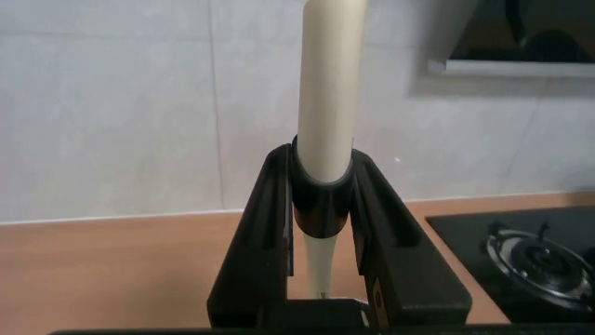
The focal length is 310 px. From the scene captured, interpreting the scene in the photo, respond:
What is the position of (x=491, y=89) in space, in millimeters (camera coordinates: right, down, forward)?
(449, -190, 677)

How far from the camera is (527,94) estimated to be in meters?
0.702

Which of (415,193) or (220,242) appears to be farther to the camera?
(415,193)

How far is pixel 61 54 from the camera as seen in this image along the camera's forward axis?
0.512 metres

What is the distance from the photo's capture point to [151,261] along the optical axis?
557mm

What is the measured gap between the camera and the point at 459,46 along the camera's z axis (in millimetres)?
539

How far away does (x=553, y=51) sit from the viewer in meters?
0.584

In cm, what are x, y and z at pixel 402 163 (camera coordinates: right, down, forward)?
(26.6, -2.2, 75.0)

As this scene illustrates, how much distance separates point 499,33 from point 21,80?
871mm

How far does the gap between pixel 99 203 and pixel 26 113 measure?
0.743 feet

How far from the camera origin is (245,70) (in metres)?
0.575

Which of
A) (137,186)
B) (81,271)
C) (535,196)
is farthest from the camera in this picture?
(535,196)

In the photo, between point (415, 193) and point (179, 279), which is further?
point (415, 193)

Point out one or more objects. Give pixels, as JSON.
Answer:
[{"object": "utensil", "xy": [327, 121]}]

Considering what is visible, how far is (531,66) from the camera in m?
0.573

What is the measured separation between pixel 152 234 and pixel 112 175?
6.38 inches

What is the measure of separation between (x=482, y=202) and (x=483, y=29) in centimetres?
50.7

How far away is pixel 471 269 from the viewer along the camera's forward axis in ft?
2.012
